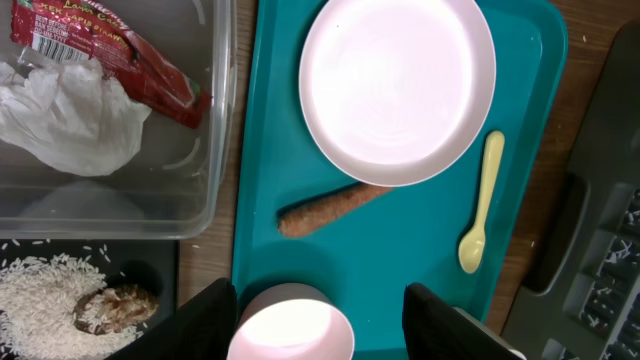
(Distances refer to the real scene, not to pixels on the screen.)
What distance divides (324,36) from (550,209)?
34.0 cm

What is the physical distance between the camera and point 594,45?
34.6 centimetres

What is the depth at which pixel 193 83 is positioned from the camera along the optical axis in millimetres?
255

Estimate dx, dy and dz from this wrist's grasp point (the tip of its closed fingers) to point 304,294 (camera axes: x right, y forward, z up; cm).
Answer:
(-1.5, 21.1, -7.4)

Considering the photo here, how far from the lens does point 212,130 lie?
0.607 ft

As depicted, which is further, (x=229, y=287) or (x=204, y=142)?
(x=204, y=142)

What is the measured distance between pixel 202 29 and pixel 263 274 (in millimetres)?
227

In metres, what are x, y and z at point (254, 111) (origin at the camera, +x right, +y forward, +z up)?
(-0.057, 0.277, 0.059)

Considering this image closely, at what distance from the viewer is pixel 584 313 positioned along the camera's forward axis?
1.141 feet

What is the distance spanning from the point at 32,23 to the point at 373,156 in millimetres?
277

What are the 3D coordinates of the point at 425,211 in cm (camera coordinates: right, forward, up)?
(11.2, 34.9, -3.3)

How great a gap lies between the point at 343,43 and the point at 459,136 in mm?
146

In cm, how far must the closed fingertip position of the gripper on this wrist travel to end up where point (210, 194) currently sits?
11.9

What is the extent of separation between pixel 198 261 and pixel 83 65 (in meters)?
0.186

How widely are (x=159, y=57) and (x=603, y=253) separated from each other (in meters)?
0.461

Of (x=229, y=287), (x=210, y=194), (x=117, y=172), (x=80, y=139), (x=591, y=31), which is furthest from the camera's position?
(x=591, y=31)

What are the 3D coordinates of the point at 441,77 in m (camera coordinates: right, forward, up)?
(0.115, 0.308, 0.099)

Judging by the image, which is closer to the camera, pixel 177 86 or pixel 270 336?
pixel 177 86

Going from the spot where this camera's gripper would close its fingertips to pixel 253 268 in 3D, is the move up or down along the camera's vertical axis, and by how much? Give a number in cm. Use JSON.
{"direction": "down", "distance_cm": 5.3}

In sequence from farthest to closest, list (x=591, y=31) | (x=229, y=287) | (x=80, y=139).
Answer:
1. (x=591, y=31)
2. (x=80, y=139)
3. (x=229, y=287)

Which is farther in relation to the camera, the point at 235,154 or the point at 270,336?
the point at 270,336

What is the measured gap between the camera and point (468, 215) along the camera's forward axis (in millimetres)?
362

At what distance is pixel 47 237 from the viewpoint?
0.176 m

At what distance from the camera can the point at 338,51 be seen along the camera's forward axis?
27.8cm

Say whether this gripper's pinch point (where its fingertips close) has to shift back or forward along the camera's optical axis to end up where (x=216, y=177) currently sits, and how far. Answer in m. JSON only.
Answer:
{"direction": "forward", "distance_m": 0.094}

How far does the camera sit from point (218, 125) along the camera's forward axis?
18.4 centimetres

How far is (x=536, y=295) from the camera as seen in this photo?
0.393 m
